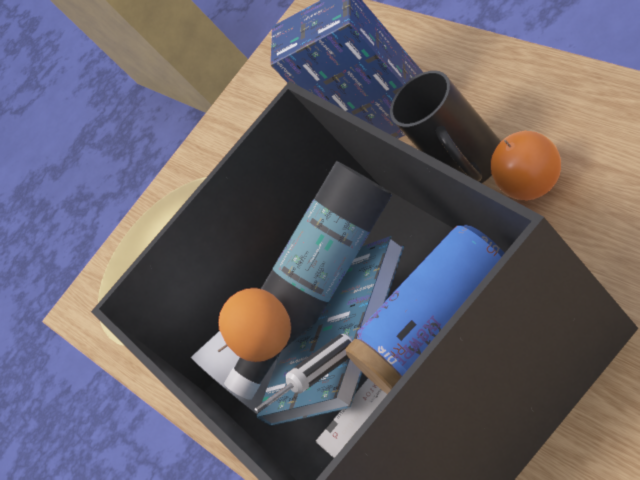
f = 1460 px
**Question:** Answer this for the image: the bottle at 316,260 closer to the camera than the point at 479,51?
**Answer:** Yes

**Question:** Relative to the camera, is the jar at 422,306 nearer than the mug at 446,126?
**Answer:** Yes

**Question:** What's nearer the camera in this picture, the point at 405,440 or the point at 297,132?
**Answer:** point at 405,440

**Question:** depth of the box at 344,59
Measure in m. Digits only.
**Answer:** 1.49

